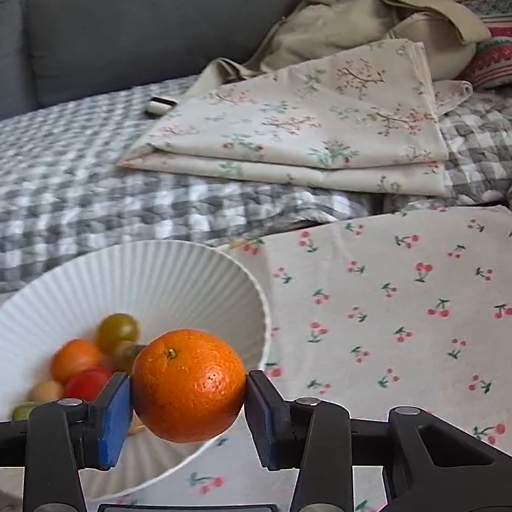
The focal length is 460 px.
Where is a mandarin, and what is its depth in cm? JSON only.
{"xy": [187, 378], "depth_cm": 12.5}
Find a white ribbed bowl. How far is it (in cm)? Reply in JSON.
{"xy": [169, 284], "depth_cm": 32.8}
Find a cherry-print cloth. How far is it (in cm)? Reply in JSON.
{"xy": [444, 312], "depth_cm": 25.8}
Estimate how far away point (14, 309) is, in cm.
33.6
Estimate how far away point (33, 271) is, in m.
0.411
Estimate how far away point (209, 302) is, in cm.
29.9
